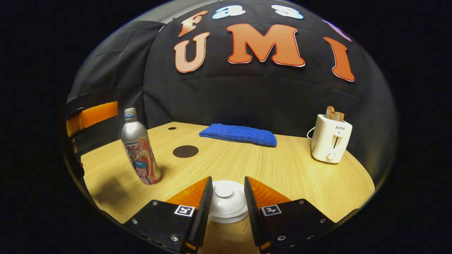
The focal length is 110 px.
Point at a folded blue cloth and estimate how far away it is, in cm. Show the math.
Position in the image: (238, 134)
Opposite edges: (204, 129), (276, 139)
Size in the image = sqrt((276 - 204)^2 + (139 - 129)^2) = 73 px
Actual size: about 36.7 cm
Depth = focal length * actual size / size in the image = 110 * 36.7 / 73 = 55.3 cm
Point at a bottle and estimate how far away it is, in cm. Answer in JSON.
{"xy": [140, 153], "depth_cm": 18.0}
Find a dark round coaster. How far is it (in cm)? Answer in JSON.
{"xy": [185, 151], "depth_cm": 40.7}
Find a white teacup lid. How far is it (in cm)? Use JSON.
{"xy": [226, 202], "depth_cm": 11.7}
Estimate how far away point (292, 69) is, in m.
0.378
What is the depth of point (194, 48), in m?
0.529
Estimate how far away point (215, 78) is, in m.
0.568
